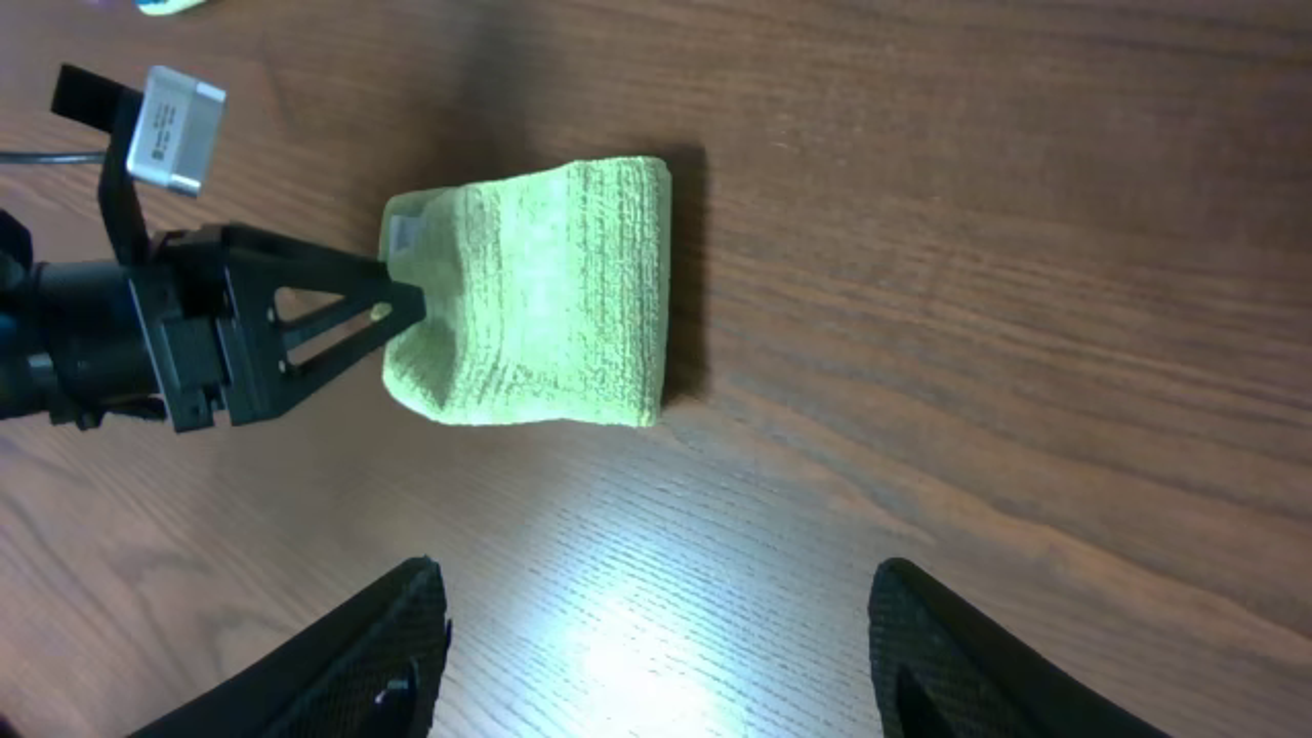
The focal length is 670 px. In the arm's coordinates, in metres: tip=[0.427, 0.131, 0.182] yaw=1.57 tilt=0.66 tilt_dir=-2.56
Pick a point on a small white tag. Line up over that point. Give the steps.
Small white tag: pixel (402, 228)
Where the gripper would land: (837, 503)
Offset right in the image: about -0.209 m
Offset up in the image: about 0.130 m
Image right, in the arm's axes = (cos(yaw), sin(yaw)) = (cos(1.57), sin(1.57)) = (0.001, 1.000)
Image up, in the arm's axes = (-sin(yaw), cos(yaw)) = (-1.000, 0.001)
Move = offset right * image right + offset up * image up = -0.209 * (0.001, 1.000) + 0.130 * (-1.000, 0.001) = (-0.130, -0.209) m
Target = tip + move = (0.427, 0.131) + (-0.130, -0.209) = (0.297, -0.078) m
Length of the move = sqrt((-0.130)^2 + (-0.209)^2) = 0.246 m
Already lined up (within 0.02 m)? 0.246 >= 0.02, so no
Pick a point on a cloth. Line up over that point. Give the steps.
Cloth: pixel (529, 253)
Where the gripper would land: (837, 503)
Offset right in the image: about -0.126 m
Offset up in the image: about 0.106 m
Image right, in the arm's axes = (cos(yaw), sin(yaw)) = (cos(1.57), sin(1.57)) = (0.001, 1.000)
Image up, in the arm's axes = (-sin(yaw), cos(yaw)) = (-1.000, 0.001)
Move = offset right * image right + offset up * image up = -0.126 * (0.001, 1.000) + 0.106 * (-1.000, 0.001) = (-0.106, -0.126) m
Target = tip + move = (0.427, 0.131) + (-0.106, -0.126) = (0.321, 0.005) m
Length of the move = sqrt((-0.106)^2 + (-0.126)^2) = 0.165 m
Already lined up (within 0.02 m)? 0.165 >= 0.02, so no
